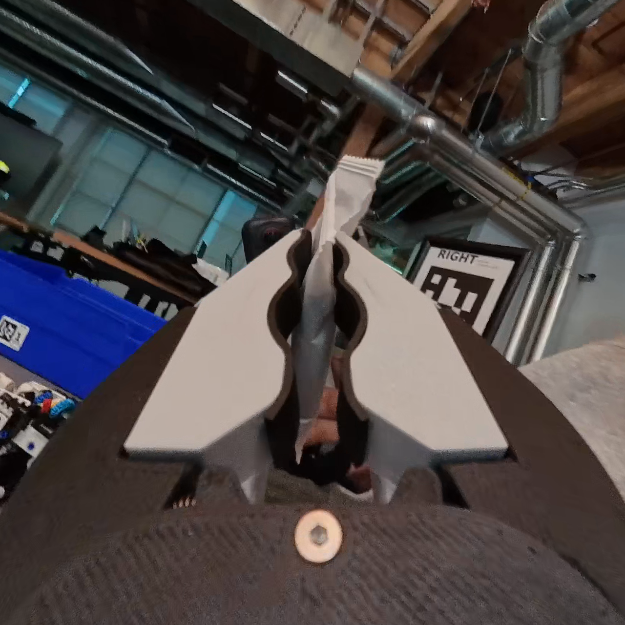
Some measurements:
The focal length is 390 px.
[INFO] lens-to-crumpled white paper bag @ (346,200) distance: 0.13 meters
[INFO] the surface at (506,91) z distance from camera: 3.06 meters
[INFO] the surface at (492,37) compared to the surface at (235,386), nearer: the surface at (235,386)
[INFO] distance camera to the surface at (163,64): 4.32 meters
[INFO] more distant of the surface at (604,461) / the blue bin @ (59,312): the blue bin @ (59,312)
